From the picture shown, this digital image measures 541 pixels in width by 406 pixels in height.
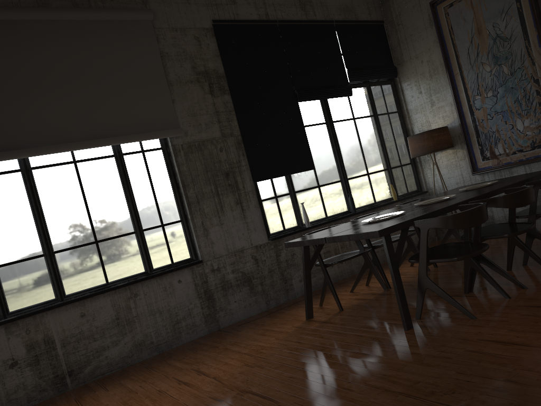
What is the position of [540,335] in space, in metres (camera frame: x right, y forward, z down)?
(2.07, 3.60, 0.90)

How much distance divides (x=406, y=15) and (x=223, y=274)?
5.94 m

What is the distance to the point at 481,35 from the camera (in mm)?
7578

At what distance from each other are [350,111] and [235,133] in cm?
253

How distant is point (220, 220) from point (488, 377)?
170 inches

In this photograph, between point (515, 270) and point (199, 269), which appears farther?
point (199, 269)

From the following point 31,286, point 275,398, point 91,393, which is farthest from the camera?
point 31,286

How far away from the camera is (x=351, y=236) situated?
4758mm

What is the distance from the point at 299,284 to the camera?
7.32m

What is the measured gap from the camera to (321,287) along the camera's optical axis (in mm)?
7537

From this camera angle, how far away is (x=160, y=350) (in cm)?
605

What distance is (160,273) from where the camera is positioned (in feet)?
20.1

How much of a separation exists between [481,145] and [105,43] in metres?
6.14

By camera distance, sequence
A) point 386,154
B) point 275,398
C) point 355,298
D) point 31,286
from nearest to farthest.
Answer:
point 275,398
point 31,286
point 355,298
point 386,154

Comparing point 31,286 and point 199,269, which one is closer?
point 31,286

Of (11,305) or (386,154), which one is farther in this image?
(386,154)

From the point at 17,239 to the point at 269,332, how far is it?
3138 millimetres

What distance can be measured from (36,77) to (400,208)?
491 cm

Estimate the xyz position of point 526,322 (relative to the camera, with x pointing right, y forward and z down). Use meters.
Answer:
(2.15, 3.93, 0.87)

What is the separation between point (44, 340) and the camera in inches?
211

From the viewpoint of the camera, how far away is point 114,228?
237 inches

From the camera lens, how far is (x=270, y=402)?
12.0 feet

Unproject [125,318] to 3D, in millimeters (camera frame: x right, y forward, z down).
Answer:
(-1815, 5860, 1256)
